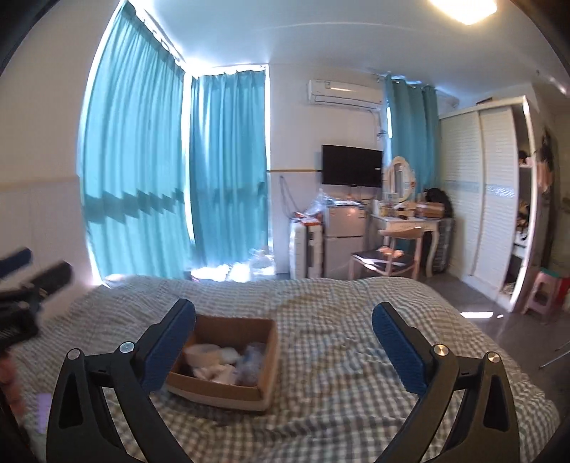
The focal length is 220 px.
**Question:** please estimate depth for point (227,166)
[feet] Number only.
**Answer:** 7.7

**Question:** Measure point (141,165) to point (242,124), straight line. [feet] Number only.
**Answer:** 4.4

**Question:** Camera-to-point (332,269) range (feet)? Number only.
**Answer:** 7.2

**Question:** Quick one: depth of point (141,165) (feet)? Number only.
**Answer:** 4.4

